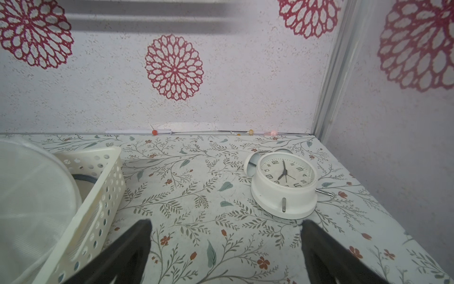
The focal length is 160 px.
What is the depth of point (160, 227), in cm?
24.7
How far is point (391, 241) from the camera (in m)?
0.229
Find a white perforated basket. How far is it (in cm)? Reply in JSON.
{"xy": [79, 245], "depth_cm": 17.8}
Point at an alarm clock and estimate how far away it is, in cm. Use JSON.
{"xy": [282, 174], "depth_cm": 28.5}
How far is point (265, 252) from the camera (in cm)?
21.7
